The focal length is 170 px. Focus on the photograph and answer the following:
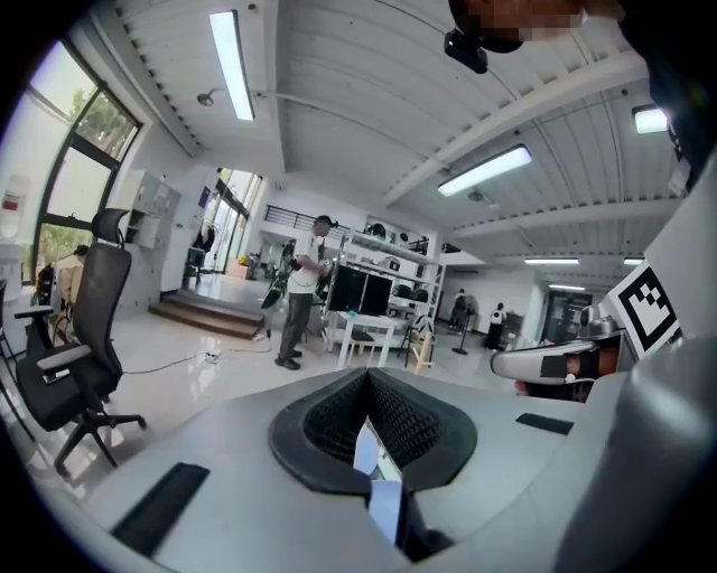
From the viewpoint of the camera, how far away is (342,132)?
165.9 centimetres

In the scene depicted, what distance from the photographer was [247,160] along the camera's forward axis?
2.161 metres

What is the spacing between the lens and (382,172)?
2.351 metres

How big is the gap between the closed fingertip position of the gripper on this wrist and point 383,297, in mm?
1927

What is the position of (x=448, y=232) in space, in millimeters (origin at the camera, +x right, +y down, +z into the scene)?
(1971, -1249, 3654)

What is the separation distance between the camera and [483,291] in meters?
5.126

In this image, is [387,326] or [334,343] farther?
[334,343]

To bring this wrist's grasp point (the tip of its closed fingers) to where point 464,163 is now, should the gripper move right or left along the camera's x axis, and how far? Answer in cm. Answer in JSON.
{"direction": "right", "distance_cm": 124.1}

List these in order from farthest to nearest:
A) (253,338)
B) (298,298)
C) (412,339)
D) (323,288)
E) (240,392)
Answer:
(323,288) → (412,339) → (253,338) → (298,298) → (240,392)

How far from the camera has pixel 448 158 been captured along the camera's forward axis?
4.929 ft

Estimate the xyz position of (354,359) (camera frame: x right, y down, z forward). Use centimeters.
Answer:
(-14.3, 106.2, 228.6)

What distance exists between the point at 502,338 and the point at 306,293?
5669mm

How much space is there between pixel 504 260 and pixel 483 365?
305.5 cm

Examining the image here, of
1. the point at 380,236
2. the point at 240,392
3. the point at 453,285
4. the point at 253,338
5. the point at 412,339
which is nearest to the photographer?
the point at 240,392

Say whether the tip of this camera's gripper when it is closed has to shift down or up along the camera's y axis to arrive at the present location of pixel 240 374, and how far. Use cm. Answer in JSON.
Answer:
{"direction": "down", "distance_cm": 80.9}

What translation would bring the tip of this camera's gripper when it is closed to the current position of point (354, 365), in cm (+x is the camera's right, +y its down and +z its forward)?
(-14.2, 101.6, 201.6)

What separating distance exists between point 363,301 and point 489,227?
2898 mm

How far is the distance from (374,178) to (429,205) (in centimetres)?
115.8

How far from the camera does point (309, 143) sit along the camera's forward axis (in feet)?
6.242

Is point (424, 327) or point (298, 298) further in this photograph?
point (424, 327)

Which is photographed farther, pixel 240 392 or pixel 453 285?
pixel 453 285

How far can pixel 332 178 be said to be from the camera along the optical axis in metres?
2.733

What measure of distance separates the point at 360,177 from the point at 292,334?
2609mm

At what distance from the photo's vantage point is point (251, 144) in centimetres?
190.9

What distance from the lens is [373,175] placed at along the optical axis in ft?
8.071

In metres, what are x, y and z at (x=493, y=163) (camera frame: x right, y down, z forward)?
(1.221, -1.155, 1.167)

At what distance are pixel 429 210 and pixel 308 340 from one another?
3.293m
